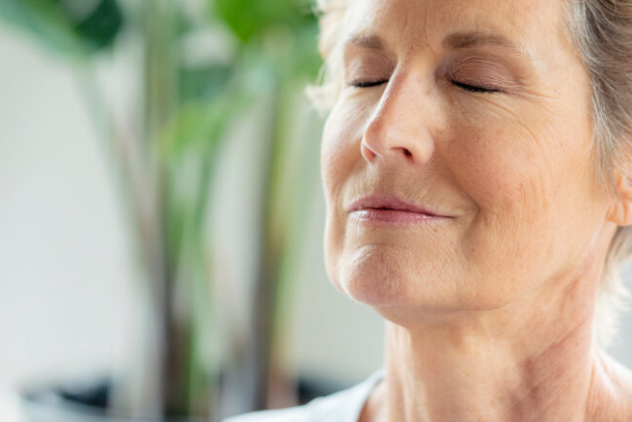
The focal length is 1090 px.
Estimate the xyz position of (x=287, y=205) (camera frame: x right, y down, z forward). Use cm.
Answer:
(-6, -1, 233)

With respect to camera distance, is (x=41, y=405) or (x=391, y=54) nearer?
(x=391, y=54)

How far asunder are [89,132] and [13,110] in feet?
0.69

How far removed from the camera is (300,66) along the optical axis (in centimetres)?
199

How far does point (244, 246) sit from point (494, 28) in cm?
197

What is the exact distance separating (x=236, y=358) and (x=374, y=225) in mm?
1478

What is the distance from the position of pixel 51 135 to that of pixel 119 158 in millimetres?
690

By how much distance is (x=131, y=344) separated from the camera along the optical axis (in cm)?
233

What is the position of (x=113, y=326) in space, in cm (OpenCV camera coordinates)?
(-55, 32, 297)

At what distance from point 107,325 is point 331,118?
2009 mm

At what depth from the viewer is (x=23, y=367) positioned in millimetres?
2960

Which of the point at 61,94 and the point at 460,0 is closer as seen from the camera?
the point at 460,0

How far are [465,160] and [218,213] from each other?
76.8 inches

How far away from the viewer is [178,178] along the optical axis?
231cm

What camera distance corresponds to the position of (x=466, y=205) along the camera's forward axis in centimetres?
100

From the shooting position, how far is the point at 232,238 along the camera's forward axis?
2929 mm

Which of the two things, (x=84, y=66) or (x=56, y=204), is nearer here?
(x=84, y=66)

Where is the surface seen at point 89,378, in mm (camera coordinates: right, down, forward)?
(-542, 399, 2596)

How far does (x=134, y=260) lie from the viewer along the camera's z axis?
90.3 inches

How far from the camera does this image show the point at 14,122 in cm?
287

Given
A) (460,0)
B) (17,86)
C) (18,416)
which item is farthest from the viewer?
(17,86)

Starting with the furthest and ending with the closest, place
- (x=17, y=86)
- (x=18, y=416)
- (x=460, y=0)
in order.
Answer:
(x=17, y=86)
(x=18, y=416)
(x=460, y=0)

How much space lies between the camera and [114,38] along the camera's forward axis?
2.27 metres
